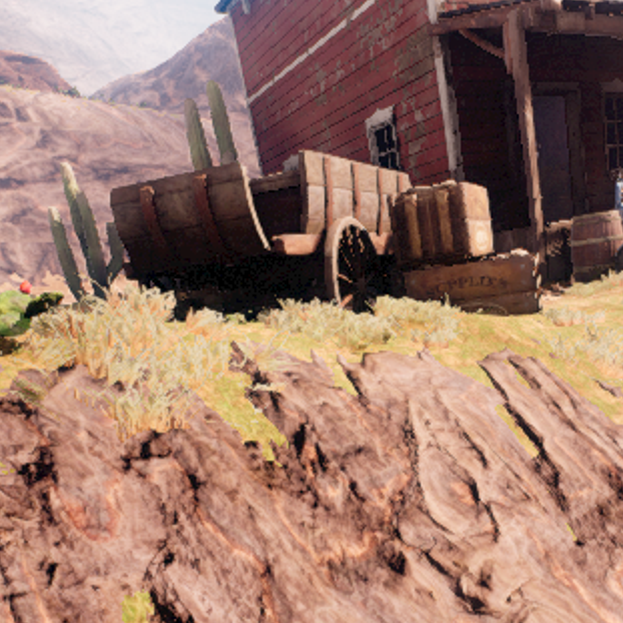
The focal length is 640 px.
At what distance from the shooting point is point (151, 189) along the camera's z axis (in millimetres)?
5222

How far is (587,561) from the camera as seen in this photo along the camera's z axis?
248cm

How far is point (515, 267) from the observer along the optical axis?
5092 mm

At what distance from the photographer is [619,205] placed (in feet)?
28.5

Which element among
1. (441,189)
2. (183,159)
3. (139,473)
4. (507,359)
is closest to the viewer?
(139,473)

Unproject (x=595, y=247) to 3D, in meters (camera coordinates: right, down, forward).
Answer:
(3.75, -0.85, 8.23)

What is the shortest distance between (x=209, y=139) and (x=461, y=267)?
41.8 metres

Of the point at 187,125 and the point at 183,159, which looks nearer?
the point at 187,125

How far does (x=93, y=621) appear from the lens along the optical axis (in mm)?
1633

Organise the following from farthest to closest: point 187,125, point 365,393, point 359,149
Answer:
point 187,125
point 359,149
point 365,393

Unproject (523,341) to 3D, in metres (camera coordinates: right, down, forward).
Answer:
(1.37, 0.19, 3.99)

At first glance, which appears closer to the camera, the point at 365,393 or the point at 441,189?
the point at 365,393

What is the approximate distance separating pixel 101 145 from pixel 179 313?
120 ft

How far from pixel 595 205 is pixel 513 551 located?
36.5ft

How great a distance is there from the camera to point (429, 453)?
2774mm

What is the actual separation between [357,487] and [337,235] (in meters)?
3.10

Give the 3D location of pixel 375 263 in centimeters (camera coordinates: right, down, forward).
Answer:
(62, -41, 611)

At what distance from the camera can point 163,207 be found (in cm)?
521

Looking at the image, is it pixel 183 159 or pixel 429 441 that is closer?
pixel 429 441

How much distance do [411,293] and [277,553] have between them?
366cm

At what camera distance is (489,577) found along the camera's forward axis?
227 centimetres

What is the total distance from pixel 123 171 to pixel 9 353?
1487 inches

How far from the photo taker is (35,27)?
89723mm
